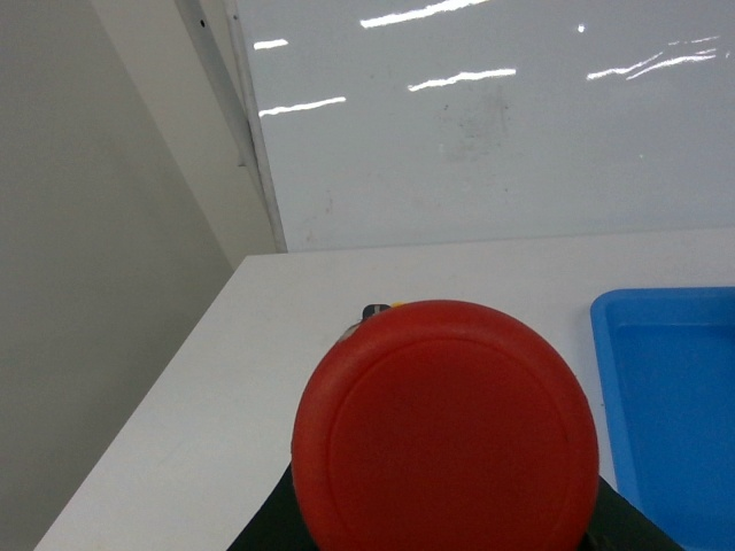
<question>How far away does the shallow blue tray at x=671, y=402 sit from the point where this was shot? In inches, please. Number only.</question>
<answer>15</answer>
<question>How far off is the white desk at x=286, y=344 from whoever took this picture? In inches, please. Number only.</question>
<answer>23</answer>
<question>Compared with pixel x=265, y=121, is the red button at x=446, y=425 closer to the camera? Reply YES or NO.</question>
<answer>YES</answer>
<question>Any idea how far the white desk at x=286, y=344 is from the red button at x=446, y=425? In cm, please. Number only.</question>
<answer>54</answer>
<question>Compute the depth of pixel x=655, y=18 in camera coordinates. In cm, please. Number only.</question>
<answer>52</answer>
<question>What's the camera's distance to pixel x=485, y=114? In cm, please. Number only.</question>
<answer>61</answer>
